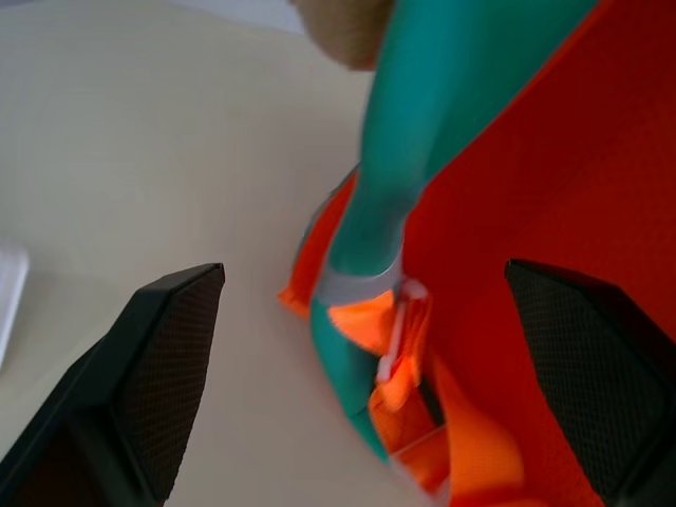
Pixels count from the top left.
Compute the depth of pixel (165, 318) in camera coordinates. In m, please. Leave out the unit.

0.068

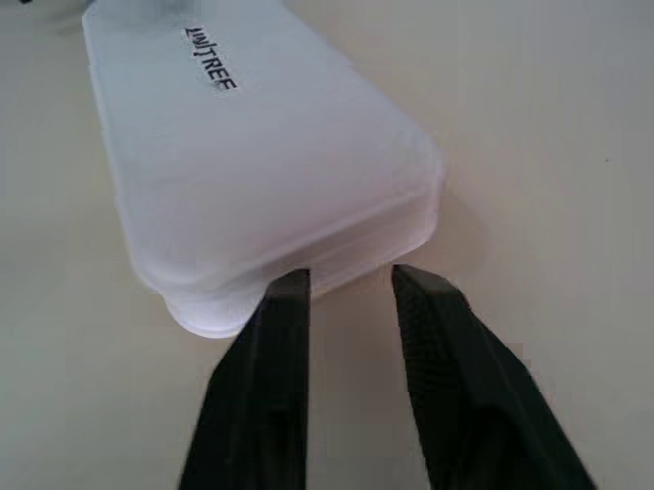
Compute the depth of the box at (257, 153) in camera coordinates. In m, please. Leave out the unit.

0.108

